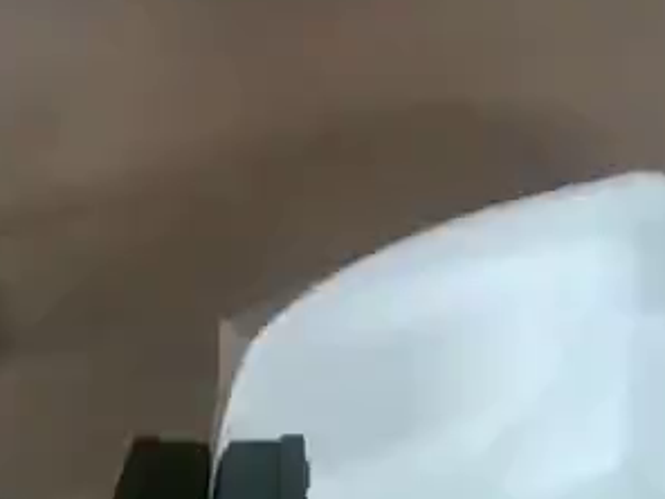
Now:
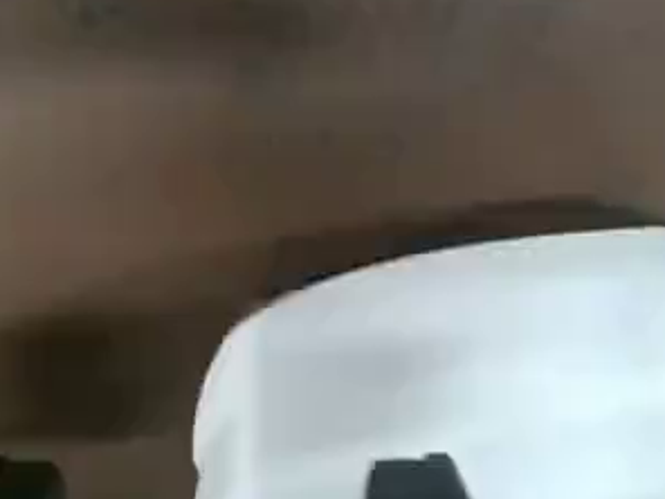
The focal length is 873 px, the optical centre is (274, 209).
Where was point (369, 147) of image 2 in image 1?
out of view
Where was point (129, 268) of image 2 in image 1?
[32, 15]
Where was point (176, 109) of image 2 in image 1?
out of view
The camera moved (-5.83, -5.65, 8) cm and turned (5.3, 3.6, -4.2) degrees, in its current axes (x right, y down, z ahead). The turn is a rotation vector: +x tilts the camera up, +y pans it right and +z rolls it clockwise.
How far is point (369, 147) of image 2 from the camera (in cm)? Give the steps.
Match in image 1: out of view, so can't triangulate
Depth ≈ 19.7 cm
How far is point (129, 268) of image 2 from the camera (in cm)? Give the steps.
Match in image 1: (32, 15)
Lens distortion: small
With the camera's turn undone = (32, 15) rotated by (-5.3, -3.6, 4.2) degrees = (-11, 76)
Disparity in y = 76 - 268 = -192 px
Pixels from centre = 76 - 209 = -133 px
Depth = (focal length * move down - pixels from centre * move ahead) / disparity = (873 * (-5.65) - (-133) * 8) / (-192) = (-4932.45 - (-1064)) / (-192) = -3868.45 / (-192) = 20.1 cm
